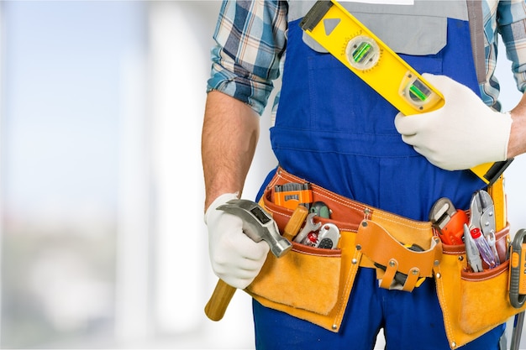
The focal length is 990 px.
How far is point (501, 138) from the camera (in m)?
1.523
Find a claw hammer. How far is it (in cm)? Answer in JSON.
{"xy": [255, 232], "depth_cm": 153.9}
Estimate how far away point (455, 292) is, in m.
1.547
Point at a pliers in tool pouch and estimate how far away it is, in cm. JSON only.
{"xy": [481, 223], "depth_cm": 156.6}
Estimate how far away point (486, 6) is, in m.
1.580
